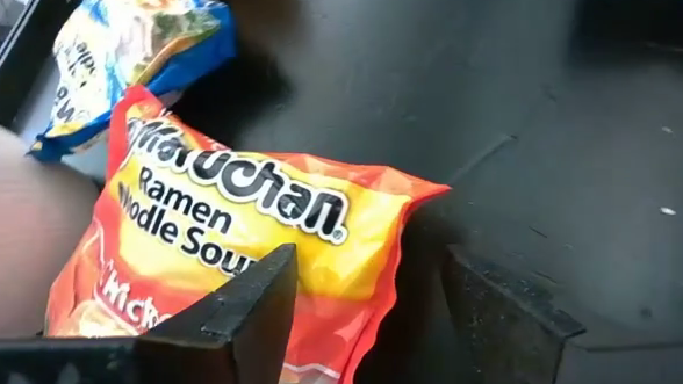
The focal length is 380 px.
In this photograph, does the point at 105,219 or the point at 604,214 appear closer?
the point at 604,214

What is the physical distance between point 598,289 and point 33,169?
0.22m

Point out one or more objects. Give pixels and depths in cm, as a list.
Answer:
- bare black tabletop (566, 167): 11.0 cm
- orange Maruchan packet (252, 233): 10.5 cm

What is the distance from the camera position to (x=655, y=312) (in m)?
0.09

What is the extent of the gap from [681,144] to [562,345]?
0.258 ft

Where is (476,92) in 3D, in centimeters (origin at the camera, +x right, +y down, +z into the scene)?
(4.6, -3.4, 13.0)

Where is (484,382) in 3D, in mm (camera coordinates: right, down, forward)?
(32, 42, 83)

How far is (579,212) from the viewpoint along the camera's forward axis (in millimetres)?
105

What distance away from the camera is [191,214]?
11.1 centimetres

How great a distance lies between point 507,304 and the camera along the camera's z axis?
0.242 feet

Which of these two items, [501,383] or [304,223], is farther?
[304,223]

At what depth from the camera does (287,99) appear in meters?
0.17

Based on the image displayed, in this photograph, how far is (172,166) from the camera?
0.384 feet

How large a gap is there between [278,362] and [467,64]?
0.376ft

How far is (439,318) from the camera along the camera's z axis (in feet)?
0.36

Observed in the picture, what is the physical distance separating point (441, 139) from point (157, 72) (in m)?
0.13

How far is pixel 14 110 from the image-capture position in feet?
0.93

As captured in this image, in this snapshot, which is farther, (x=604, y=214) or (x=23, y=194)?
(x=23, y=194)
